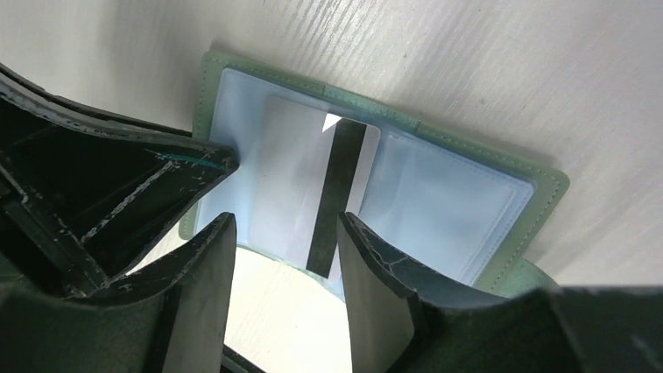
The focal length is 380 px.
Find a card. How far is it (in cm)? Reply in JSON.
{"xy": [332, 184], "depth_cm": 18.3}
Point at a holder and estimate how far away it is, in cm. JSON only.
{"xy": [446, 195], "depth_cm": 16.7}
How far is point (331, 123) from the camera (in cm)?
17.1
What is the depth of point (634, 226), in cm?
14.4
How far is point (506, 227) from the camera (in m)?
0.163
